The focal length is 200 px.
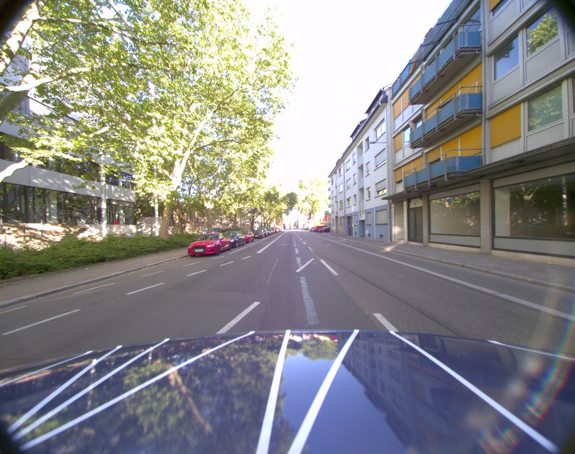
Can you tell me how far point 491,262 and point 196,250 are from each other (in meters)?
14.1

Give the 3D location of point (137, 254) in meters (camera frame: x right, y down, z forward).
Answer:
(-8.55, 1.45, 11.45)

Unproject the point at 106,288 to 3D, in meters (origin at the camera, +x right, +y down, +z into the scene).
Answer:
(-5.87, 1.89, 6.51)

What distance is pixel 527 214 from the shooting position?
41.7 feet

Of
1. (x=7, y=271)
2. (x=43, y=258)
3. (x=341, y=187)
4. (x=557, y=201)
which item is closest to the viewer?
(x=7, y=271)

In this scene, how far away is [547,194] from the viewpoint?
498 inches

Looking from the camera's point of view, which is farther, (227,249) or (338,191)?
(338,191)

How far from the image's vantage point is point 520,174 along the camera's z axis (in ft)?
25.1

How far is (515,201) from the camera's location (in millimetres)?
12713

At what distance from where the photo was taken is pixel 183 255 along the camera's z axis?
1361 cm

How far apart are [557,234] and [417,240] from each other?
26.7 ft

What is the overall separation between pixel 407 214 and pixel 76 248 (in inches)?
772

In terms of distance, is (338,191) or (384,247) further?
(338,191)

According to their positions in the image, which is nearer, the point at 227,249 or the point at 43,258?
the point at 43,258

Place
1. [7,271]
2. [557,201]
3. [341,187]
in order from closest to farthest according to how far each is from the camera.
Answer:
[7,271]
[557,201]
[341,187]

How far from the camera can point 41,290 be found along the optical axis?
6045mm

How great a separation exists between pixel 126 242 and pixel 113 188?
18.1 metres

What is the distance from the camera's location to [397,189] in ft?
54.5

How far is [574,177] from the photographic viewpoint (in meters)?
6.22

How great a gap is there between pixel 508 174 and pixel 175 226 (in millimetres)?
46539

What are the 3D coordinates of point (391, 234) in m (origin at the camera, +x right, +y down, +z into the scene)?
(8.90, 0.49, 17.41)

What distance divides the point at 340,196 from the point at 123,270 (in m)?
32.5

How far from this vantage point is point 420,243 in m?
13.7
